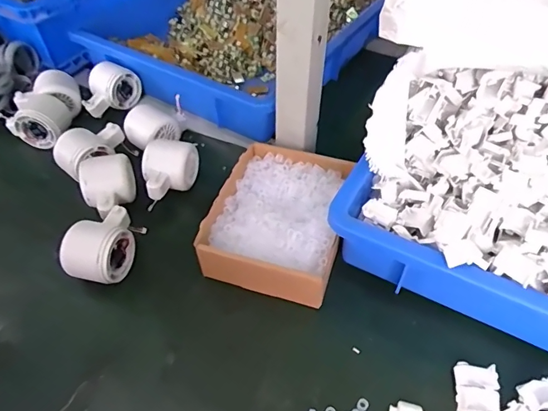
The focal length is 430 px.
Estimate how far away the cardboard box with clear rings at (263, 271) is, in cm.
47.1
